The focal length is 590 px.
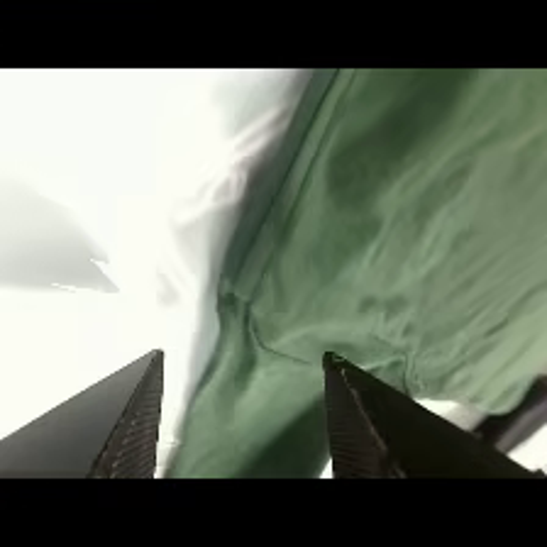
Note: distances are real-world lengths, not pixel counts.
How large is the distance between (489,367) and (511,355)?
0.028 metres

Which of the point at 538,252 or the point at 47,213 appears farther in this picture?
the point at 538,252

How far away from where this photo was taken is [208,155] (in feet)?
0.544

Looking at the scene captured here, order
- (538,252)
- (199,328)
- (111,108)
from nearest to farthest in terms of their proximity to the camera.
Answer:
(111,108) → (199,328) → (538,252)

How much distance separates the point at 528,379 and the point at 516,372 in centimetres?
6.9

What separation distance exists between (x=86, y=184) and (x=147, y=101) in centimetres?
2.6

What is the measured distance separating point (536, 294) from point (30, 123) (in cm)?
40.2

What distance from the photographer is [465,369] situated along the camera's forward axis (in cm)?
47.8

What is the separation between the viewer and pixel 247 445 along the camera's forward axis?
326mm

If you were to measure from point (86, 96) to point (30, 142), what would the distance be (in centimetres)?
1.7

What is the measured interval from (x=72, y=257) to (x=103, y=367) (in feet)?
0.179

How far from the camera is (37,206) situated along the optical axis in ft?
0.479

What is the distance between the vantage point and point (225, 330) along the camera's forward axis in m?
0.230

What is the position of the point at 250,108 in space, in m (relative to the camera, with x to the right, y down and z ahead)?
(-0.001, -0.048, 0.163)

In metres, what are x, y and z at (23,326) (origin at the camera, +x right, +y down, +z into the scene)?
(-0.067, 0.012, 0.169)

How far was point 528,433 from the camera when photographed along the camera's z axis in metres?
0.736

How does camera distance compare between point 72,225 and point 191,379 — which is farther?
point 191,379

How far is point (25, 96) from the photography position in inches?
4.94

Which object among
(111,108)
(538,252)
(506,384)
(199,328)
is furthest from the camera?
(506,384)

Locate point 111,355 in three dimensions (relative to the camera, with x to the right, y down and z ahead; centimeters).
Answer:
(-4.9, 2.5, 20.0)

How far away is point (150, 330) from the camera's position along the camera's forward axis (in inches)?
8.00

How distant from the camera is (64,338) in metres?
0.182

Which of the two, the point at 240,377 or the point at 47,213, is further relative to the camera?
the point at 240,377
